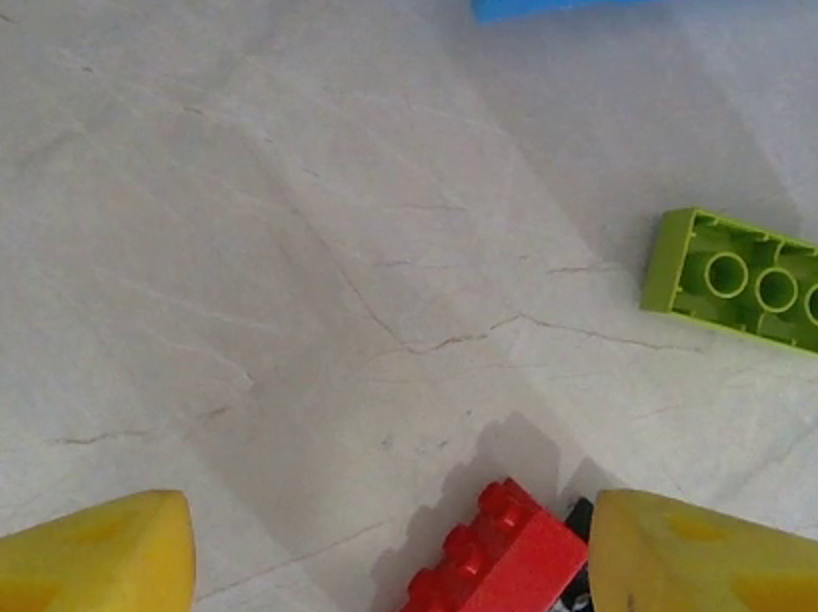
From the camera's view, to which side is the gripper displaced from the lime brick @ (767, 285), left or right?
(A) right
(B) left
(B)
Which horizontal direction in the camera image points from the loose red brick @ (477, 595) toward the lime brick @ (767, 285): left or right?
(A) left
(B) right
(B)
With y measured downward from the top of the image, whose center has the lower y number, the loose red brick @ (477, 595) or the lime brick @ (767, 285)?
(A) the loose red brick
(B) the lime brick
(B)
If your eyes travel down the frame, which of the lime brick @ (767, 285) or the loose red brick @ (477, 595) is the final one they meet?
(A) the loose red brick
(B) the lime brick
(A)
